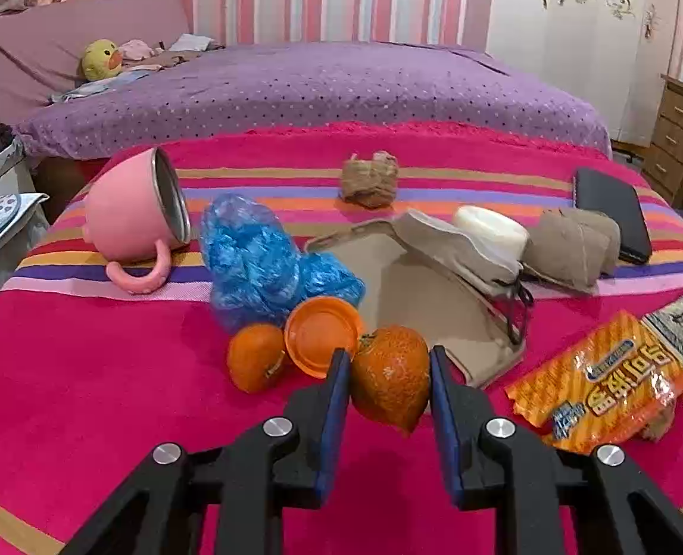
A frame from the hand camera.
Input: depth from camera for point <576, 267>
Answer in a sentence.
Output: It's 20.3 cm away.
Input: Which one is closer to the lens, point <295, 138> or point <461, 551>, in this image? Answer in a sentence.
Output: The closer one is point <461, 551>.
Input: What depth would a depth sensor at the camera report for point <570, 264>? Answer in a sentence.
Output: The camera is 20.6 cm from point <570, 264>.
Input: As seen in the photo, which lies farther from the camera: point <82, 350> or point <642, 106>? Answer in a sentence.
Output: Point <642, 106> is the more distant one.
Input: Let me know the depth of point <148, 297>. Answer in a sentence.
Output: Its depth is about 22.1 cm.
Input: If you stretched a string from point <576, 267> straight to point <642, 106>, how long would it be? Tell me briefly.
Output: Looks like 289.9 cm.
